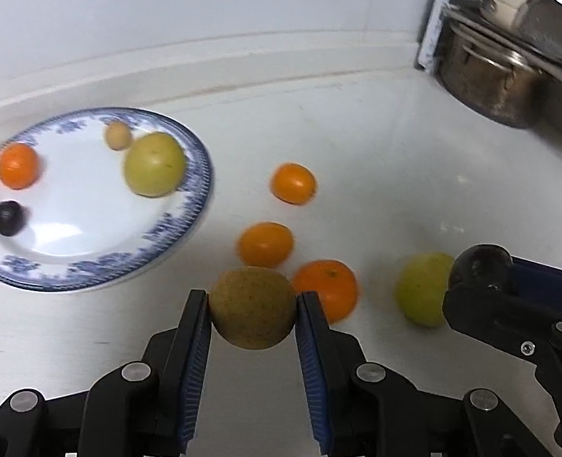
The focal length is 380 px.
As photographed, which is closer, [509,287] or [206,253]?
[509,287]

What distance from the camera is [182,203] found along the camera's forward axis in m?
0.273

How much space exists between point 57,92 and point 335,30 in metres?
0.365

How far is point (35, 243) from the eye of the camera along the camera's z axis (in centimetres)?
23.4

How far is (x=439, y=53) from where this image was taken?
0.546 meters

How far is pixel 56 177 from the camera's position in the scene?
283mm

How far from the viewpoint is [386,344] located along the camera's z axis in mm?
230

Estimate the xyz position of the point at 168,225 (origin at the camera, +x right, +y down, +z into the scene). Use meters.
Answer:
(-0.078, -0.002, 0.256)

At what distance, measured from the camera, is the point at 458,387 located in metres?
0.213

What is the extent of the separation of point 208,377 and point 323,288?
3.28 inches

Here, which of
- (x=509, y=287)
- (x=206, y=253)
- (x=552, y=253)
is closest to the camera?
(x=509, y=287)

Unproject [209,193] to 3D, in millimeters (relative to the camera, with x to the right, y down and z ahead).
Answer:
(-53, -26, 280)

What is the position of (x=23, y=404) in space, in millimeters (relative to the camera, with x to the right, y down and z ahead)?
(-56, 40, 63)

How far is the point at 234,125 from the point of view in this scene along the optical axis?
37.5 centimetres

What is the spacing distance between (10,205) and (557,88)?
32.19 inches

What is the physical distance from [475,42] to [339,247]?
0.396m

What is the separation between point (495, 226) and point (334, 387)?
318 millimetres

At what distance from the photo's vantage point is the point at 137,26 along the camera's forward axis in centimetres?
32.7

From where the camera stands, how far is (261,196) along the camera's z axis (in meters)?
0.308

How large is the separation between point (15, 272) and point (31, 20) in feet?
0.780

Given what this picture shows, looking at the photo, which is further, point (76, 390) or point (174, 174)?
point (174, 174)

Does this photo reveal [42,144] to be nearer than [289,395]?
No

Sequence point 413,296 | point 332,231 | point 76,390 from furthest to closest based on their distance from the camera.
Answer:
1. point 332,231
2. point 413,296
3. point 76,390
